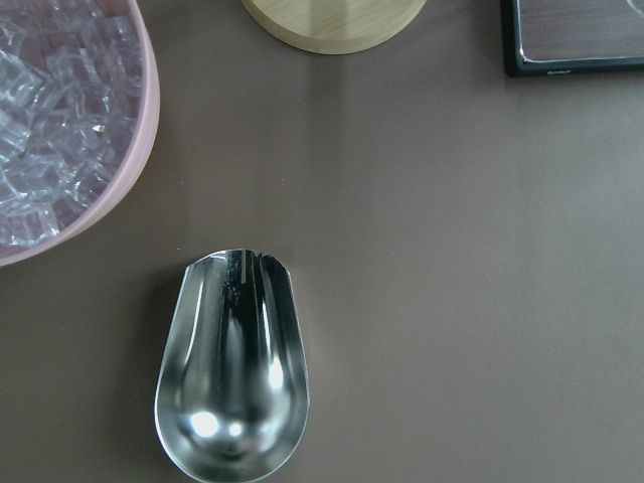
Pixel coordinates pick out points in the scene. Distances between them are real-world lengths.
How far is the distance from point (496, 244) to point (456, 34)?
15.4cm

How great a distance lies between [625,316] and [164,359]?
0.33 m

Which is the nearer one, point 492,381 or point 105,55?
point 105,55

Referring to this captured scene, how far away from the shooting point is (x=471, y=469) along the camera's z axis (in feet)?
1.11

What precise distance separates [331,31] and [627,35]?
0.21 m

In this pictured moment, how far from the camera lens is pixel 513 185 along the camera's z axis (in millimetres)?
337

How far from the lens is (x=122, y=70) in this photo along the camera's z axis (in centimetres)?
28.0

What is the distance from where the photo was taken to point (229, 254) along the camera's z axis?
32.9 cm

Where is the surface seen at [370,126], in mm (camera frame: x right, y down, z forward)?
(34, -82, 336)

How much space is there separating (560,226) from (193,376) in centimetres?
27.9

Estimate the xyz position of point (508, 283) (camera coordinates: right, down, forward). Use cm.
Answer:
(13.5, 3.1, 33.8)

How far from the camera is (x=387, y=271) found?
338 millimetres

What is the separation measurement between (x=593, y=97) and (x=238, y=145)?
259 millimetres

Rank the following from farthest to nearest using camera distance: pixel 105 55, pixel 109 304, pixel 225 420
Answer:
pixel 109 304, pixel 225 420, pixel 105 55

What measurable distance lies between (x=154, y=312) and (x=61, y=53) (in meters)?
0.18

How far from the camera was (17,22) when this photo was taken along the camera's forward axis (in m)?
0.29

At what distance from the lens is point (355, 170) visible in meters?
0.34

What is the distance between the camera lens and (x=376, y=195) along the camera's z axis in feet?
1.10

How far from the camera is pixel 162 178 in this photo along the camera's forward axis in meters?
0.34

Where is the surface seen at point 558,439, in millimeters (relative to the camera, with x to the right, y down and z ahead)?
(173, 146, 340)

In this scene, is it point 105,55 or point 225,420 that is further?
point 225,420

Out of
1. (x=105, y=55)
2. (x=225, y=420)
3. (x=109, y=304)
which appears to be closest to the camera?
(x=105, y=55)
